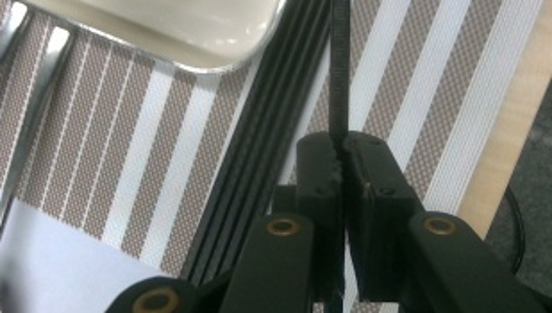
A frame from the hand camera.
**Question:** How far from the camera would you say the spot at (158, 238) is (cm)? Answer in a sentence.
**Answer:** Seen from the camera, the spot at (158, 238) lies at a depth of 19.3cm.

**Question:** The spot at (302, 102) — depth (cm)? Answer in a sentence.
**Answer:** The depth of the spot at (302, 102) is 16.9cm.

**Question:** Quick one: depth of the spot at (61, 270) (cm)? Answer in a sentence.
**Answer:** The spot at (61, 270) is at a depth of 20.8cm.

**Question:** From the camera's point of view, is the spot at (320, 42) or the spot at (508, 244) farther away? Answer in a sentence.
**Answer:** Between the spot at (320, 42) and the spot at (508, 244), the one that lies farther from the camera is the spot at (508, 244).

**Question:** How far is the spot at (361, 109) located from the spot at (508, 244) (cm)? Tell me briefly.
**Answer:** Straight-line distance, the spot at (361, 109) to the spot at (508, 244): 75.2cm.

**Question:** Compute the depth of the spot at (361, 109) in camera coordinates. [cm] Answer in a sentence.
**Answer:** The spot at (361, 109) has a depth from the camera of 16.5cm.

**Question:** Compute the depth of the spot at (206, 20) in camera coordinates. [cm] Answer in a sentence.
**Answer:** In this image, the depth of the spot at (206, 20) is roughly 17.6cm.

